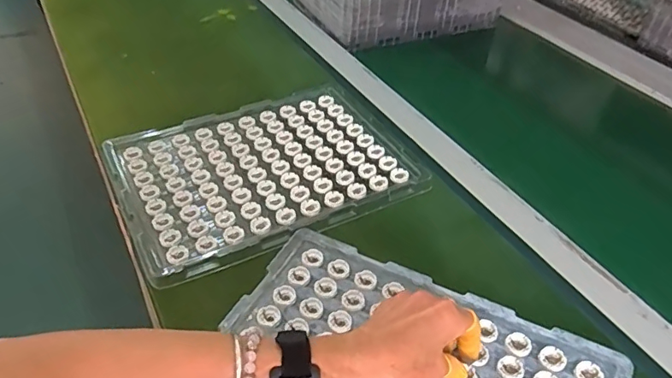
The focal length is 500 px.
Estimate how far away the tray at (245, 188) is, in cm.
63.8
